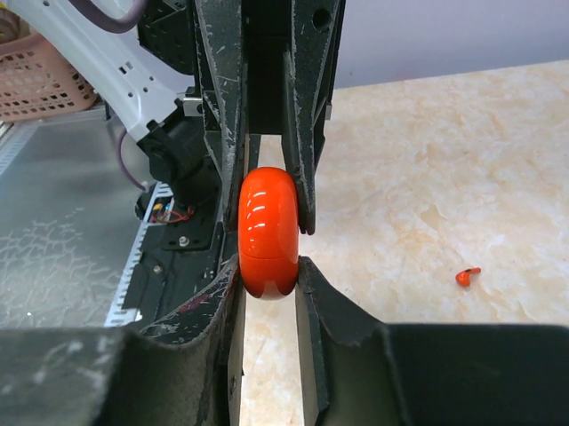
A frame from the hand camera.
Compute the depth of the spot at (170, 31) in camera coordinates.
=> 25.9 cm
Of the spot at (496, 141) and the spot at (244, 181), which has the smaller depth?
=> The spot at (244, 181)
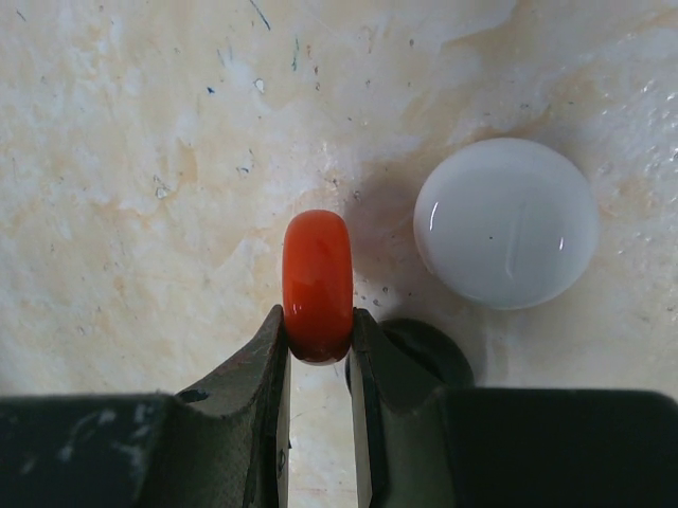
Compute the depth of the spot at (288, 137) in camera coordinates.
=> 15.7 cm
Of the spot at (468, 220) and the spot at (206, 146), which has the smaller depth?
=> The spot at (468, 220)
